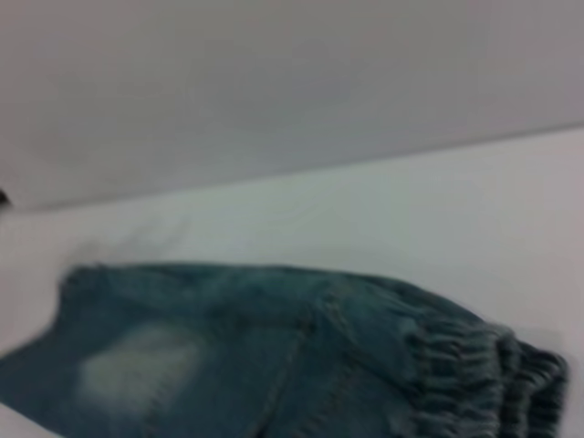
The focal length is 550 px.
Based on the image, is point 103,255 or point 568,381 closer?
point 568,381

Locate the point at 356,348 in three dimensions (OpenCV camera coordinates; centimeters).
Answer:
(4.0, 8.8, 38.2)

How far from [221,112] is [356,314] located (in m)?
0.221

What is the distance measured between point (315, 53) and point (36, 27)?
245 millimetres

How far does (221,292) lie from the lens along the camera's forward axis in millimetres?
502

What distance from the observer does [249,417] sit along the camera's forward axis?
15.89 inches

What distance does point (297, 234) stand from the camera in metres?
0.500

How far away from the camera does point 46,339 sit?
0.635 m

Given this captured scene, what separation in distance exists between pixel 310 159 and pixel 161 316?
210mm

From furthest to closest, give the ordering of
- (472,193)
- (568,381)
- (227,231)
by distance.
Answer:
1. (227,231)
2. (472,193)
3. (568,381)

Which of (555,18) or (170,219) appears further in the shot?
(170,219)

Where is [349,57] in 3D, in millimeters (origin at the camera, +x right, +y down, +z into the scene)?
(37, -117, 400)

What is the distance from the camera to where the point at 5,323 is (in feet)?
2.367

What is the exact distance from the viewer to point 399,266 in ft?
1.345

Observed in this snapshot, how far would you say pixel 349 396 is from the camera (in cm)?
36.8

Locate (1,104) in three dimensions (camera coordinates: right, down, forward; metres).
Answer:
(-0.317, -0.124, 0.595)

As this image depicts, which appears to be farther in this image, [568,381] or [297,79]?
[297,79]

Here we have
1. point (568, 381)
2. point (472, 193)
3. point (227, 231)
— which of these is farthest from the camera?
point (227, 231)

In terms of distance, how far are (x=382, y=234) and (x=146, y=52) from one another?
0.243m

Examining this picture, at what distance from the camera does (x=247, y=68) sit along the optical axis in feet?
1.434

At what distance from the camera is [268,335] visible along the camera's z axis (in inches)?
17.47

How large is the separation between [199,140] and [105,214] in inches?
10.97

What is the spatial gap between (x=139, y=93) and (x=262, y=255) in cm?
18.5
